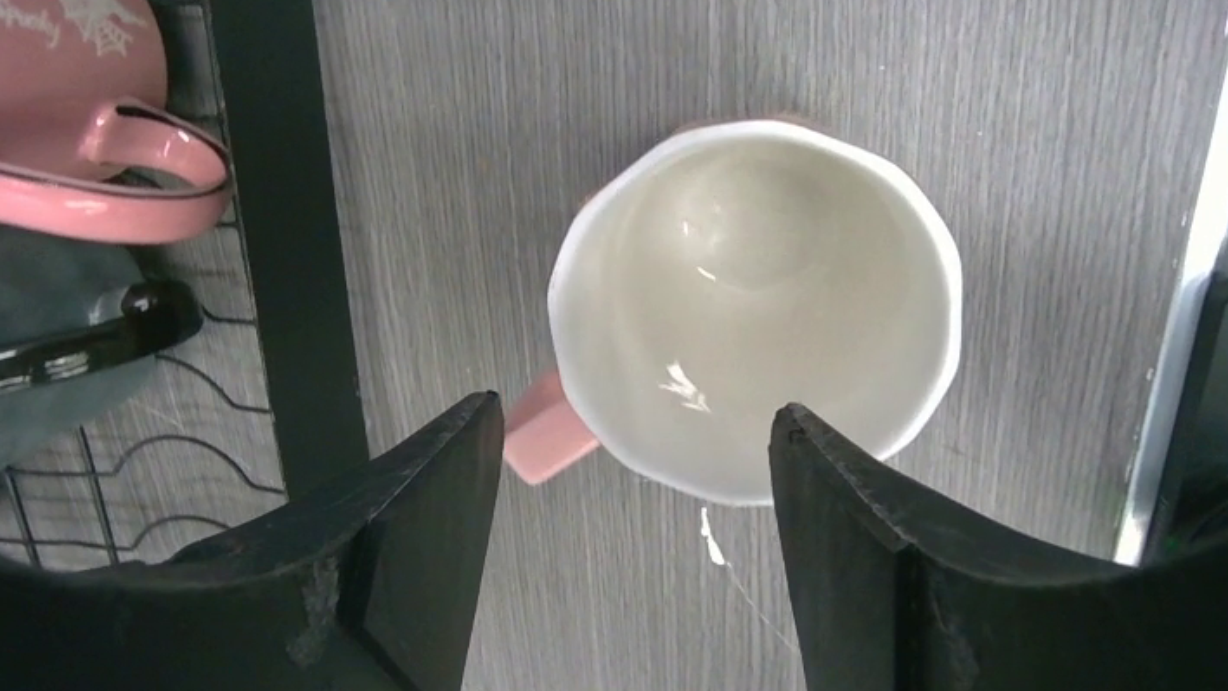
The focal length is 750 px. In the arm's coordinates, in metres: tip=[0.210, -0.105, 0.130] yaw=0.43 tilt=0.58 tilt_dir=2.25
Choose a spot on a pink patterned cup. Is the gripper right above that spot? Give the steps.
Pink patterned cup: at (44, 44)
Going straight down, the gripper lands at: (652, 374)
Gap right in the image ≈ -0.164 m
Gap up in the image ≈ 0.074 m
Image right, in the arm's axes = (cos(yaw), sin(yaw)) = (cos(0.43), sin(0.43)) = (0.909, 0.417)
Image up, in the arm's axes = (-sin(yaw), cos(yaw)) = (-0.417, 0.909)
Move = gap right × image right + gap up × image up = -0.164 × (0.909, 0.417) + 0.074 × (-0.417, 0.909) = (-0.180, -0.001) m
New position = tip + move = (0.210, -0.105) + (-0.180, -0.001) = (0.030, -0.106) m
Distance to move = √((-0.180)² + (-0.001)²) = 0.180 m
Lined up (within 0.02 m)? 0.180 ≥ 0.02, so no
